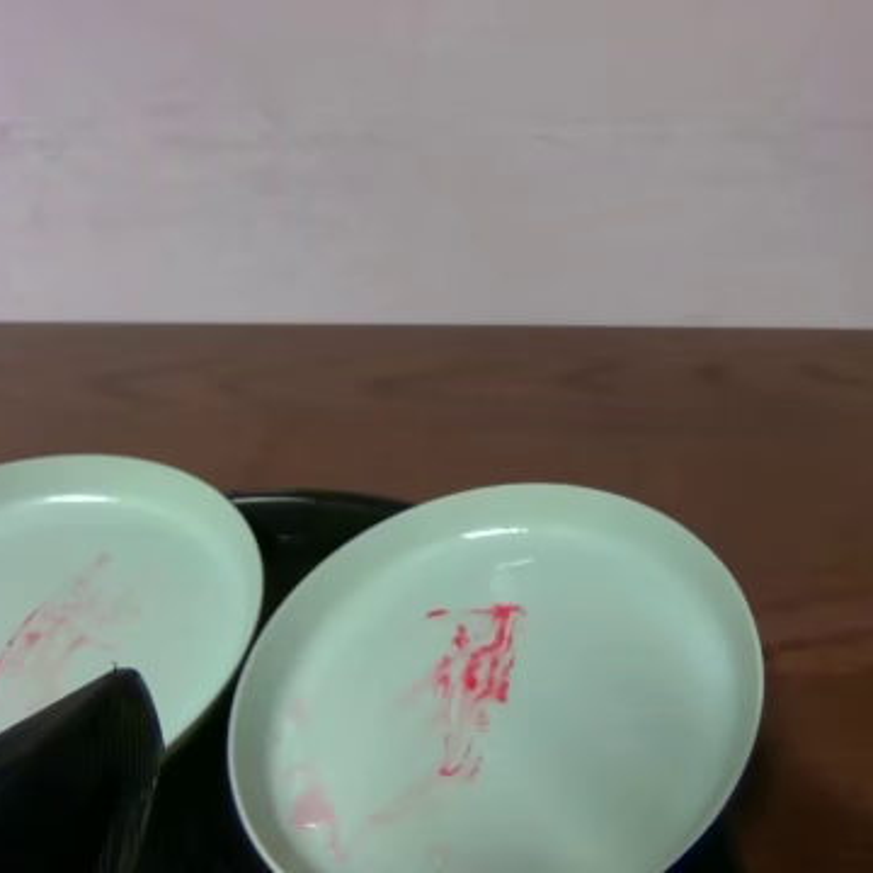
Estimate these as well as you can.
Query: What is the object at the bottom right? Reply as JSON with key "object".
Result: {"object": "plate"}
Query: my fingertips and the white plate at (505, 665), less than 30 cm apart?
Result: yes
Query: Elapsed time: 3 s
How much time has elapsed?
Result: 3 seconds have elapsed.
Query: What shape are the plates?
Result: The plates are round.
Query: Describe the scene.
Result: Two pale, glossy plates with red smears on them sit over a dark, shiny object on a brown wood-look surface. A plain light-coloured area fills the background. Part of something black shows at the lower left edge.
